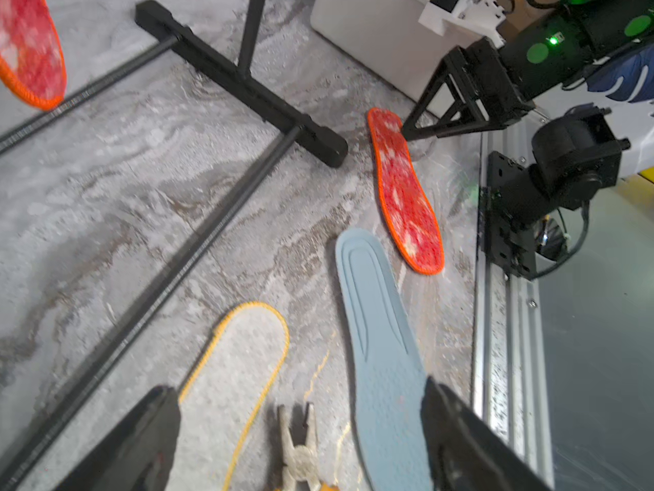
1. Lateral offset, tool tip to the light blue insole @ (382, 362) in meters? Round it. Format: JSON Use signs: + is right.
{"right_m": 0.08}
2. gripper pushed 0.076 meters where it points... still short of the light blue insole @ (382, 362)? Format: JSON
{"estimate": true}
